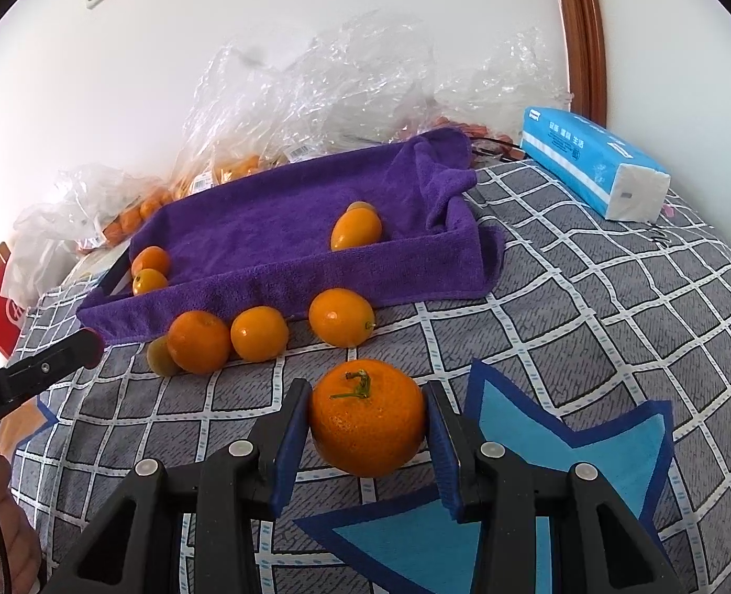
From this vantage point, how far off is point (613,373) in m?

Roughly 0.112 m from the viewpoint.

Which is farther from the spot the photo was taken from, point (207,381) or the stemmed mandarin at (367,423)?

Point (207,381) is further away.

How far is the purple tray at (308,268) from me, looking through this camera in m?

0.179 m.

